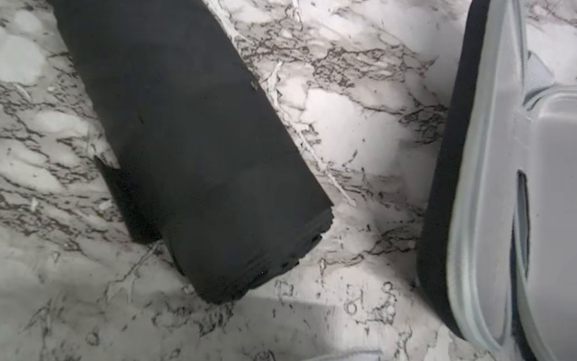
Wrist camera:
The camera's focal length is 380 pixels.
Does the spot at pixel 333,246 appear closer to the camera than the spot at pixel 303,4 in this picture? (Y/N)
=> Y.
